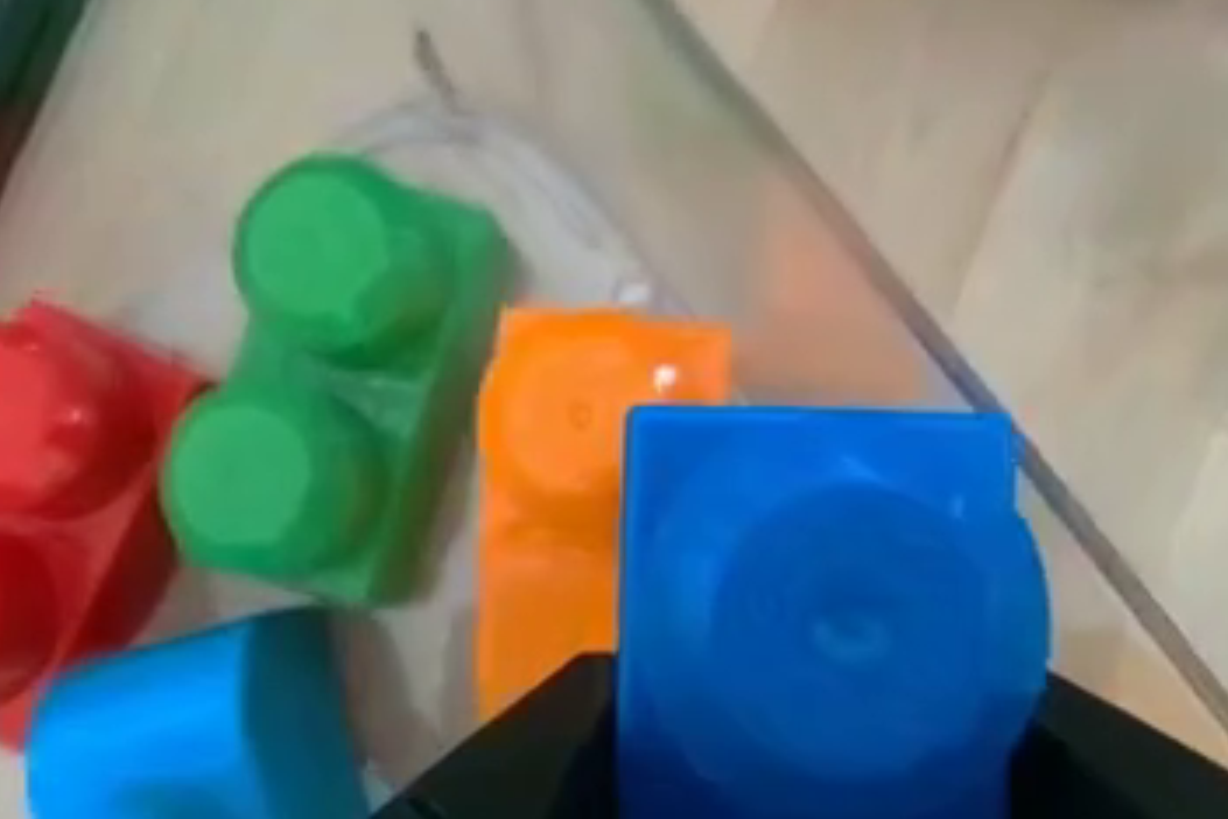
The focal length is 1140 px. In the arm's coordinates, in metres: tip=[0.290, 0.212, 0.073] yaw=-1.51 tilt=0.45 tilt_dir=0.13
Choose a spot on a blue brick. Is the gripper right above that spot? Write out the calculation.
Blue brick: pixel (820, 670)
Going straight down, the gripper lands at: (789, 685)
Gap right in the picture ≈ 0.000 m
Gap up in the picture ≈ 0.004 m
Picture right, in the arm's axes = (cos(yaw), sin(yaw)) = (cos(-1.51), sin(-1.51)) = (0.061, -0.998)
Picture up, in the arm's axes = (-sin(yaw), cos(yaw)) = (0.998, 0.061)
Move = gap right × picture right + gap up × picture up = 0.000 × (0.061, -0.998) + 0.004 × (0.998, 0.061) = (0.004, 0.000) m
Target = tip + move = (0.290, 0.212) + (0.004, 0.000) = (0.294, 0.212) m
Distance to move = √(0.004² + 0.000²) = 0.004 m
Lined up (within 0.02 m)? 0.004 < 0.02, so yes
